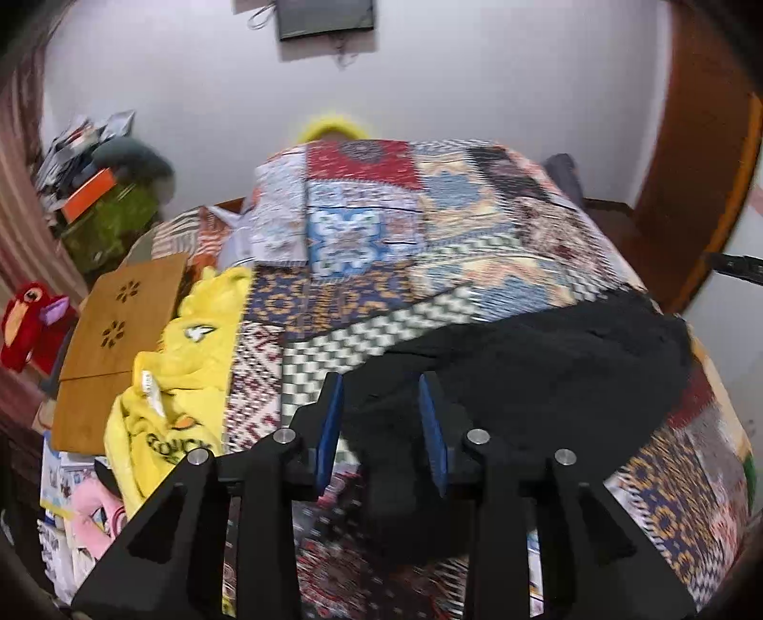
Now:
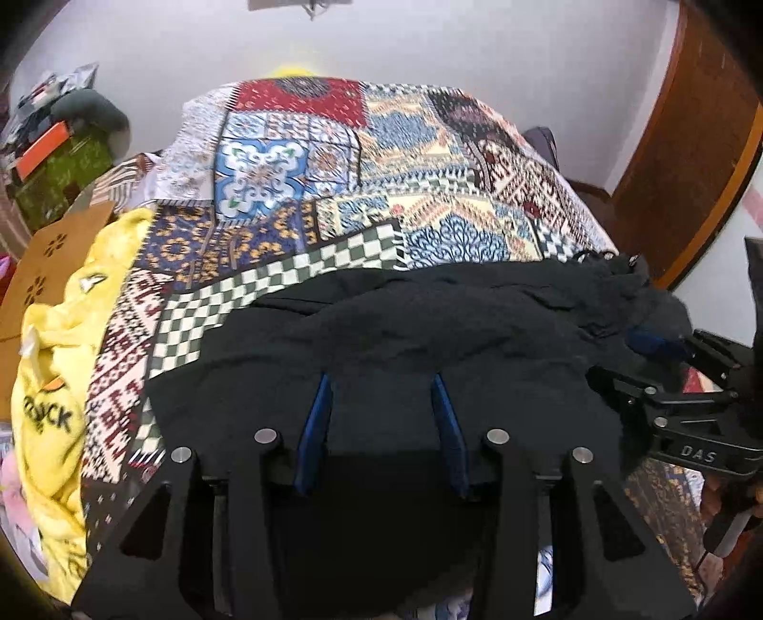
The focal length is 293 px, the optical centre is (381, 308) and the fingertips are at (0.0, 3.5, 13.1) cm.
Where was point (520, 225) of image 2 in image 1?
[556, 273]
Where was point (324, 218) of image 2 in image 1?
[415, 281]
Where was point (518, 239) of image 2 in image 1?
[557, 287]
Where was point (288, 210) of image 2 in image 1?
[383, 274]
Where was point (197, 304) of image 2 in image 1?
[315, 351]
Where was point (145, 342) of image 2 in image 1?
[274, 383]
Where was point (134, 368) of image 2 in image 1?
[268, 404]
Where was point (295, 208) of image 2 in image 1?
[391, 273]
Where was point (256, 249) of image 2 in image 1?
[362, 306]
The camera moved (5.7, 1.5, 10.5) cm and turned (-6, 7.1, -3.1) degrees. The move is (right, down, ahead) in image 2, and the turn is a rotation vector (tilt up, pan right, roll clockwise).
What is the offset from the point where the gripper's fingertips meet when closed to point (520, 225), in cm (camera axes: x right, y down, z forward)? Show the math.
In image 1: (556, 273)
Lens distortion: too large to triangulate
Depth ≈ 30.1 cm
Right of the camera ≈ 16.0 cm
Down from the camera ≈ -9.5 cm
From the fingertips = (right, down, depth) − fingertips = (16.0, -9.5, 30.1) − (0.0, 3.5, 13.1) = (16.0, -13.0, 17.0) cm
Is that point where the fingertips would close? no
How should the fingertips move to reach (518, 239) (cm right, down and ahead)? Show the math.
In image 1: (557, 287)
Lens distortion: too large to triangulate
Depth ≈ 28.8 cm
Right of the camera ≈ 14.9 cm
Down from the camera ≈ -7.5 cm
From the fingertips = (right, down, depth) − fingertips = (14.9, -7.5, 28.8) − (0.0, 3.5, 13.1) = (14.9, -11.0, 15.7) cm
Is that point where the fingertips would close? no
